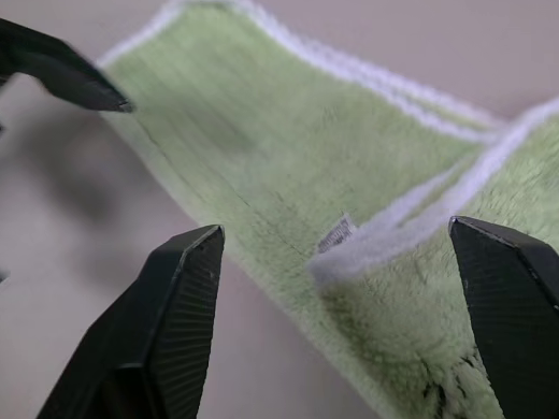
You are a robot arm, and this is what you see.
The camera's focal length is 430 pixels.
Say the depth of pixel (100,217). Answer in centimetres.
22.0

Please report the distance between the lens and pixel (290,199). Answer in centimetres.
18.6

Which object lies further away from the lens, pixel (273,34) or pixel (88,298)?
pixel (273,34)

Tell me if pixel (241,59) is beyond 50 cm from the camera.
No.

